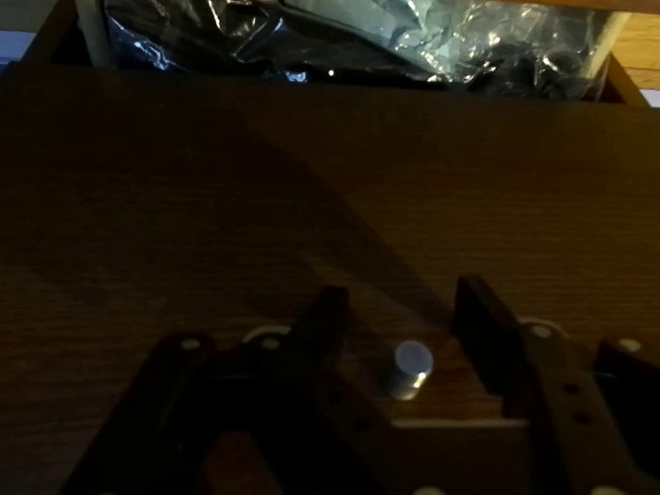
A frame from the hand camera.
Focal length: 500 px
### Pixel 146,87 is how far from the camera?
about 24.3 cm

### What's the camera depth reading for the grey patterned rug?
I can't answer that: there isn't a grey patterned rug in the photo.

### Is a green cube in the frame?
no

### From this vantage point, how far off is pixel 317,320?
about 13.4 cm

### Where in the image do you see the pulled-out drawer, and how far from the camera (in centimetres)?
339,165, 22.3 cm

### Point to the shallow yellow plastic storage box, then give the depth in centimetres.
I can't tell, because I don't see any shallow yellow plastic storage box.

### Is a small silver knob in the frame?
yes

